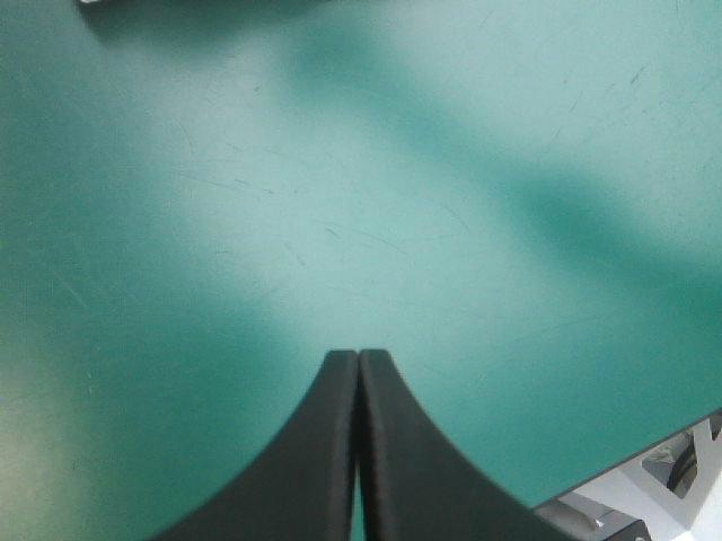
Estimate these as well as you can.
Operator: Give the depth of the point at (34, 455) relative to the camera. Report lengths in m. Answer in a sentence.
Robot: The point at (34, 455) lies at roughly 0.287 m from the camera.
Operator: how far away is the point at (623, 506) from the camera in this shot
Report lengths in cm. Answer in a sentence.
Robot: The camera sees the point at (623, 506) at a depth of 42.2 cm.
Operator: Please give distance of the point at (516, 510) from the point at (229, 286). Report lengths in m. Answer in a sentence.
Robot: A straight line from the point at (516, 510) to the point at (229, 286) would be 0.265 m long.
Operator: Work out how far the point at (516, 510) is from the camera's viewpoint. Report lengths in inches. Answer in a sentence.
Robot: Relative to the camera, the point at (516, 510) sits at a depth of 2.5 in.
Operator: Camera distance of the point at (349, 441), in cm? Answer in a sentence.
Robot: Seen from the camera, the point at (349, 441) lies at a depth of 8.7 cm.
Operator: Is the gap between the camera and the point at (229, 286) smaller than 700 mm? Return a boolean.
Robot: True
